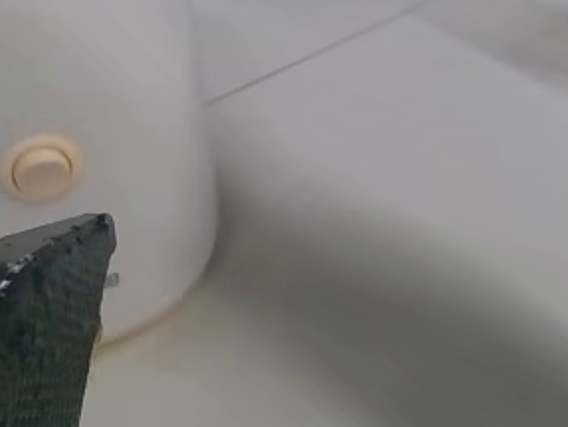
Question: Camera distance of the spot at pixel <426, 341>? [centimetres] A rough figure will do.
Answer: 28 centimetres.

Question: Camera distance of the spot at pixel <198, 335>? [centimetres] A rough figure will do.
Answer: 28 centimetres.

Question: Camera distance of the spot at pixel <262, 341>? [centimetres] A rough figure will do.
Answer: 28 centimetres.

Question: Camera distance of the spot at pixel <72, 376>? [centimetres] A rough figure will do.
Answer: 8 centimetres.

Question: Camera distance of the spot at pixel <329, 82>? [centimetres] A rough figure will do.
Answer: 41 centimetres.

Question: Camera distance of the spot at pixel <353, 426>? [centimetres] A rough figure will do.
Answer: 25 centimetres.

